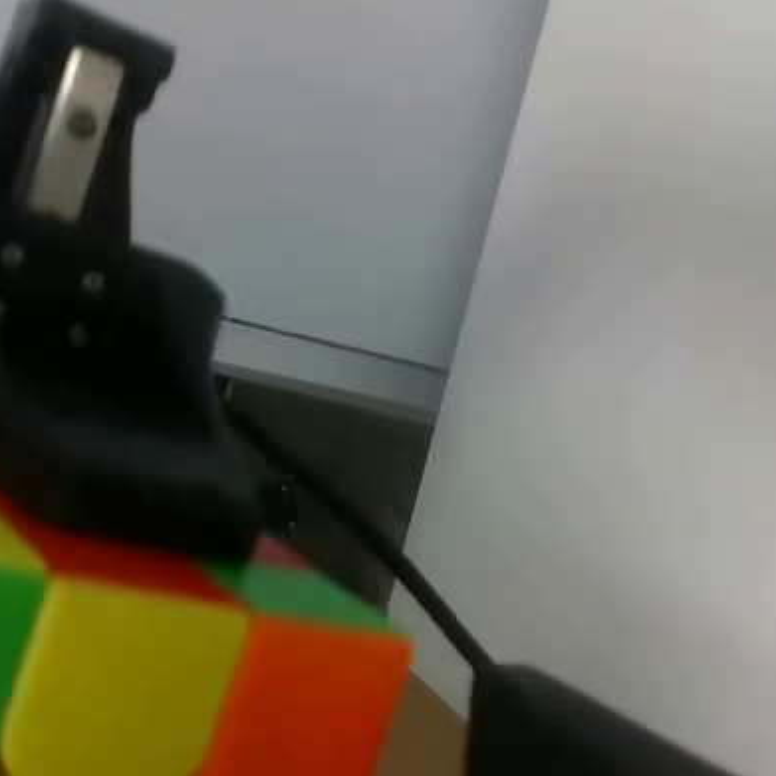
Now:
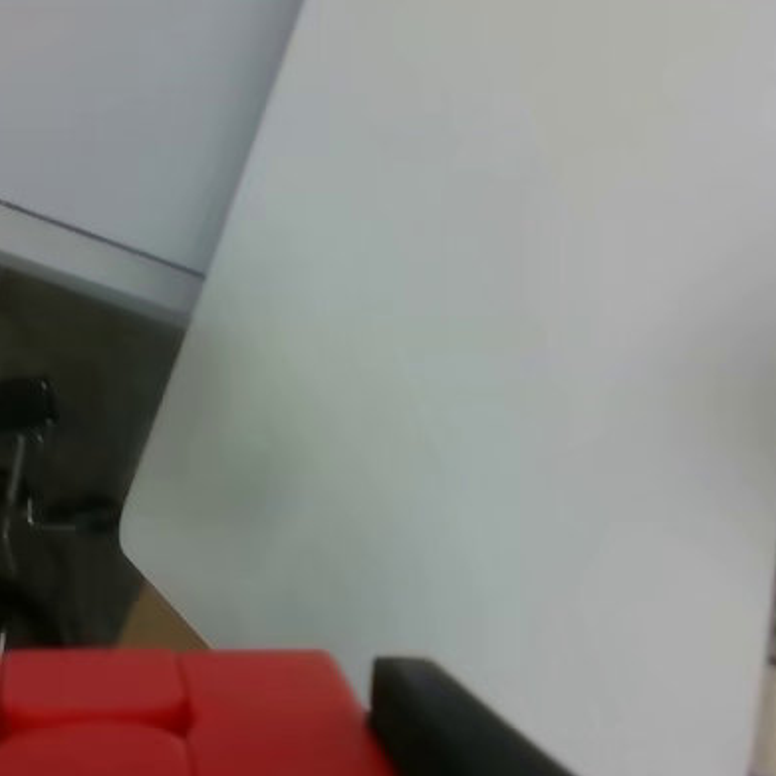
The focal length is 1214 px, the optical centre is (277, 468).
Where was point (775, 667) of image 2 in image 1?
out of view
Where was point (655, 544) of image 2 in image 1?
out of view
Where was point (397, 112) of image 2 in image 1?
[737, 180]
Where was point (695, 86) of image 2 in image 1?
out of view
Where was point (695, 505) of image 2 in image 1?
out of view
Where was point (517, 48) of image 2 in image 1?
out of view
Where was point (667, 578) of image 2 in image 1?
out of view
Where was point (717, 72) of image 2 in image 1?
out of view
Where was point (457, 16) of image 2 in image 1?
out of view
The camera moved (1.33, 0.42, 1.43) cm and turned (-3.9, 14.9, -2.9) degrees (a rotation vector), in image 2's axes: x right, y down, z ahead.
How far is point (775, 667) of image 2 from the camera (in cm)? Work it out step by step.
In image 1: out of view, so can't triangulate
Estimated depth ≈ 36.6 cm
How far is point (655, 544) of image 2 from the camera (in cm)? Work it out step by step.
In image 1: out of view, so can't triangulate
Estimated depth ≈ 45.4 cm
